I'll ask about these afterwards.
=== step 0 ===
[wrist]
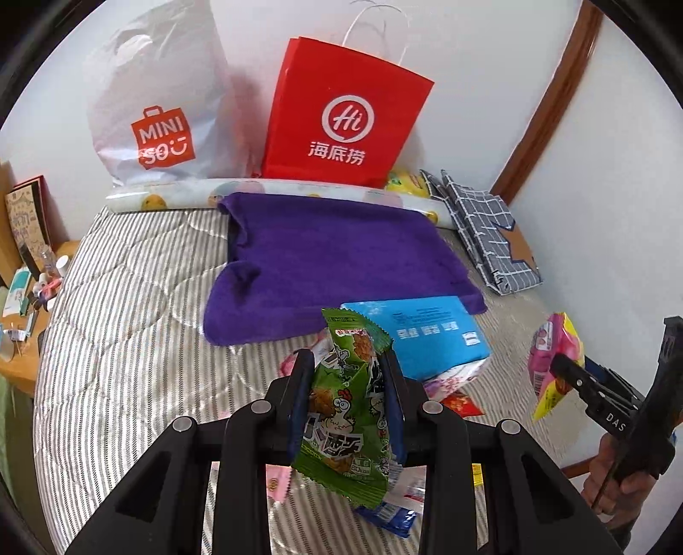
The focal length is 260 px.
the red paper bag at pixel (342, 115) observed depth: 34.7 cm
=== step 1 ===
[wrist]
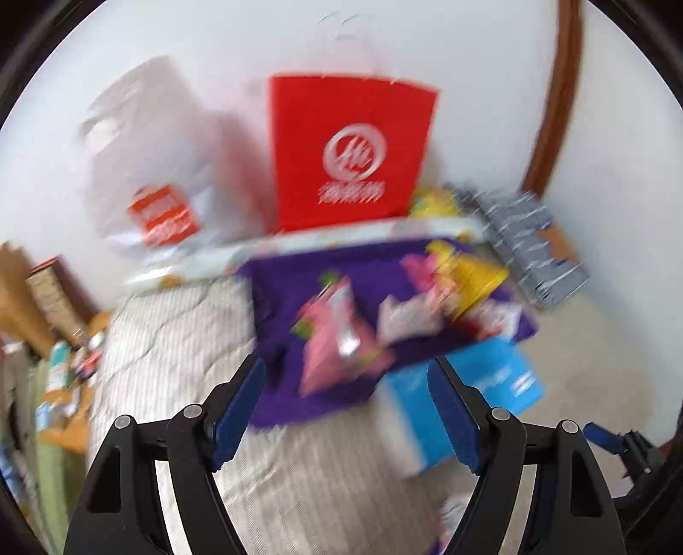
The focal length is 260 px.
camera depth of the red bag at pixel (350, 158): 34.8 cm
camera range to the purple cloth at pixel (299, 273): 36.0 cm
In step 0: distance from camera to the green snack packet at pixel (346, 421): 9.2 cm
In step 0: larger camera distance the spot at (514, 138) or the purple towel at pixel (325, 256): The spot at (514, 138)
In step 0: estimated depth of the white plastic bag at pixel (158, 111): 21.3 cm
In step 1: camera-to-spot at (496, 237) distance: 43.5 cm
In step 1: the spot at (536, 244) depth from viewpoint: 45.2 cm
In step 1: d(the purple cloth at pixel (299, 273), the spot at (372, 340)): 16.5 cm
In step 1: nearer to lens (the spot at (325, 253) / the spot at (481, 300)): The spot at (481, 300)
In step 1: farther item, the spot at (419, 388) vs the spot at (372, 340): The spot at (372, 340)
